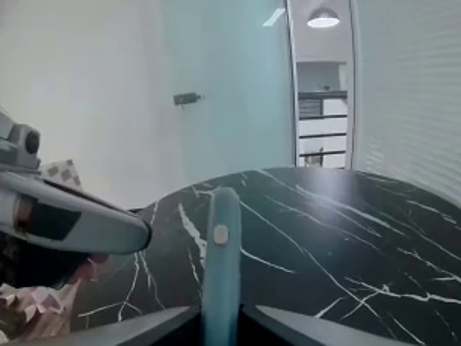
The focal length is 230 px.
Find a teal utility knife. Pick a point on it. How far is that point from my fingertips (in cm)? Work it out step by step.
Where the fingertips would meet: pixel (213, 300), depth ≈ 10.7 cm
Teal utility knife: pixel (219, 281), depth ≈ 10.1 cm
Ahead = object depth - fingertip depth = 10.1 - 10.7 = -0.6 cm
Right of the fingertips ≈ 0.3 cm
Down from the fingertips ≈ -1.2 cm
Straight-line distance = sqrt(ahead^2 + right^2 + down^2) = sqrt((-0.6)^2 + 0.3^2 + (-1.2)^2) = 1.4 cm
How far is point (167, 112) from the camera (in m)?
1.719
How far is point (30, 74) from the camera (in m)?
1.513
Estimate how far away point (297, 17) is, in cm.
254.2
